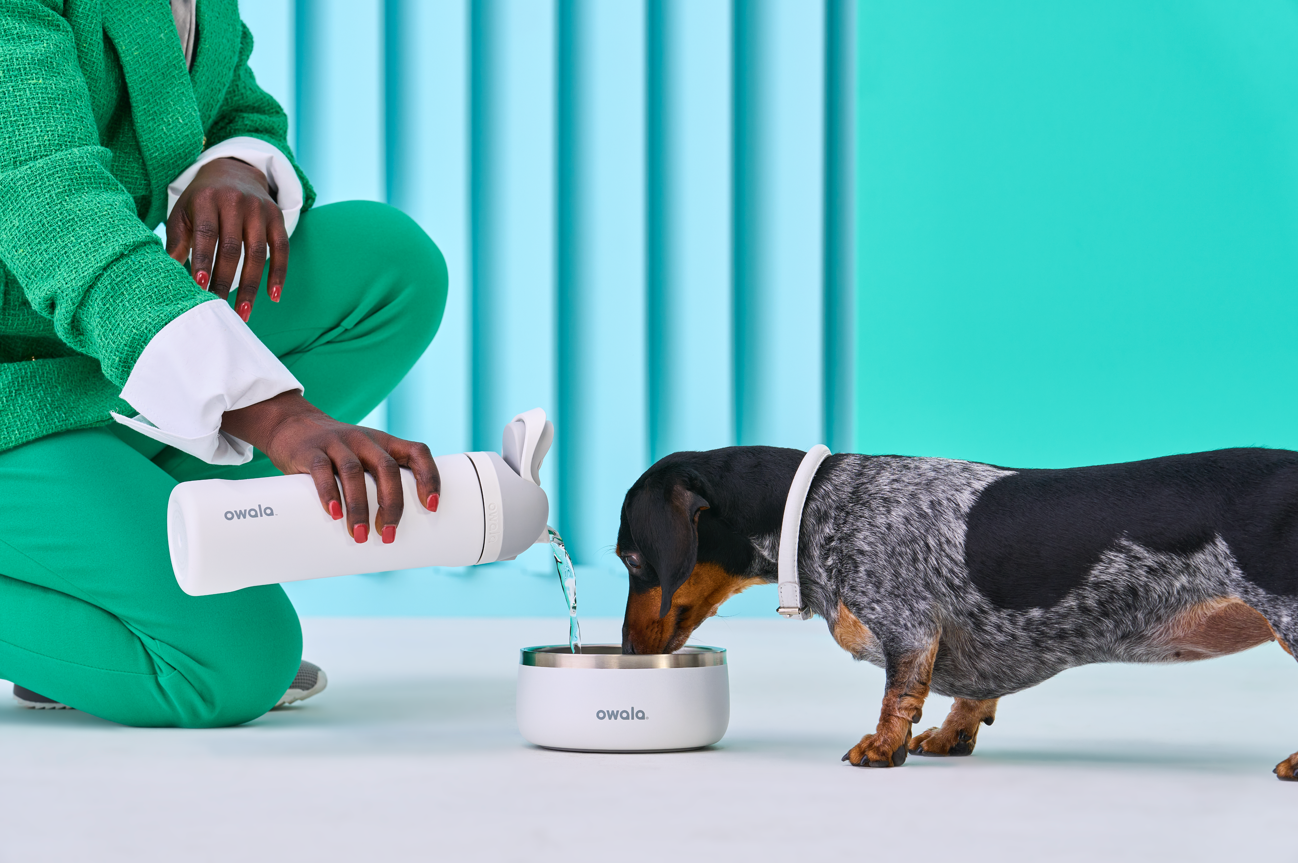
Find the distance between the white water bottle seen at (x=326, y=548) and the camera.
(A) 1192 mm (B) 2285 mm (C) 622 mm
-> (A) 1192 mm
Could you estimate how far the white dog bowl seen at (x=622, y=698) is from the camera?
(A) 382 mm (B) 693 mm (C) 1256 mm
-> (C) 1256 mm
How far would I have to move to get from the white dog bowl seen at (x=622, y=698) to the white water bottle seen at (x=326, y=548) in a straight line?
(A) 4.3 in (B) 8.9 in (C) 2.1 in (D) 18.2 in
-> (B) 8.9 in
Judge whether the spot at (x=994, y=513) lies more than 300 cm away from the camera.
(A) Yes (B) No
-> (B) No
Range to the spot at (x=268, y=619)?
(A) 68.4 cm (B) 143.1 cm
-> (B) 143.1 cm
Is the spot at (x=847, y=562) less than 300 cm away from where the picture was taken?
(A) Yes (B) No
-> (A) Yes
